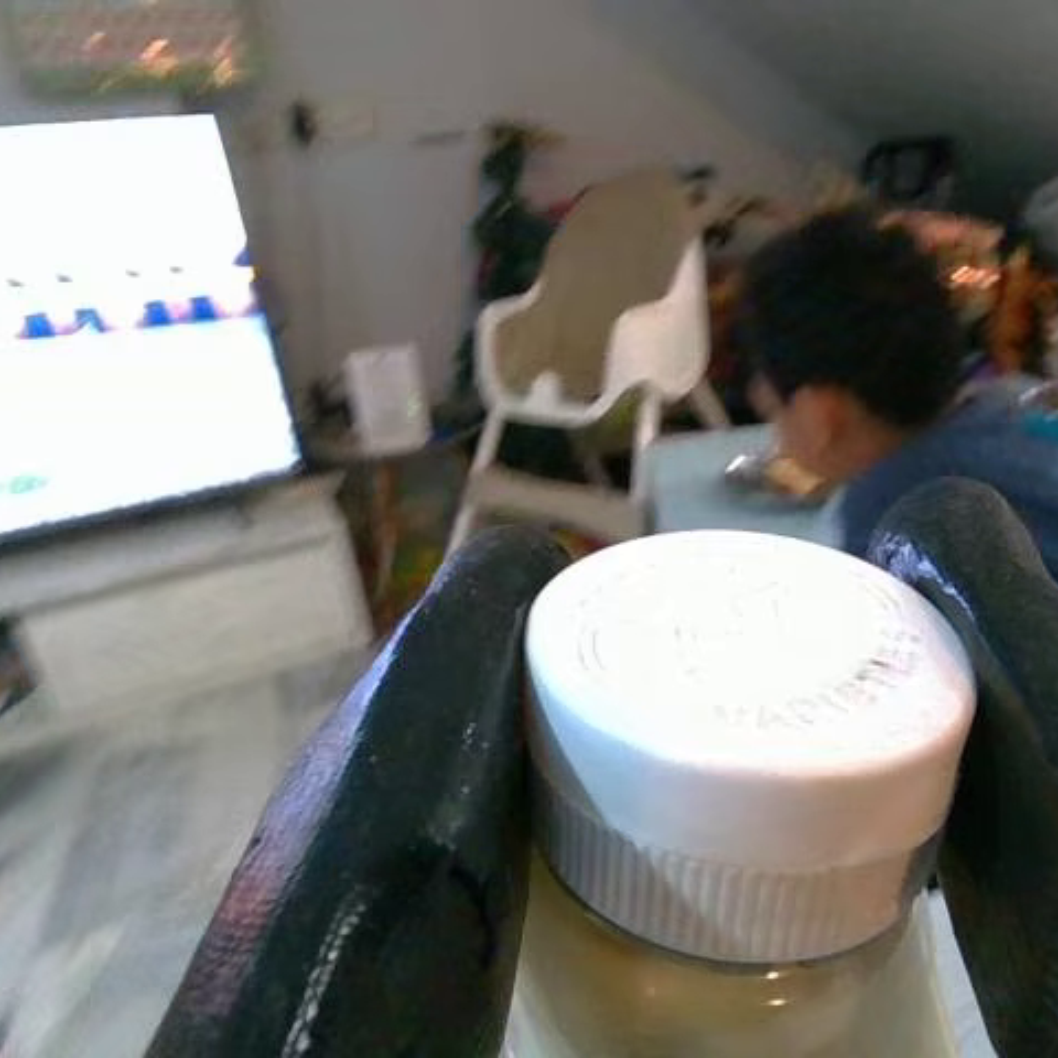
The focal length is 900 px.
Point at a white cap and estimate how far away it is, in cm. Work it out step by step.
Location: (754, 704)
Edge pixels: (532, 747), (962, 747)
Size in pixels = 962 - 532 = 430 px
Real size ~ 3.1 cm
Depth = focal length * real size / size in pixels = 900 * 3.1 / 430 = 6.5 cm
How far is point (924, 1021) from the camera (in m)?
0.077
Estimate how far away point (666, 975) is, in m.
0.067
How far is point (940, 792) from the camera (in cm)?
6.4
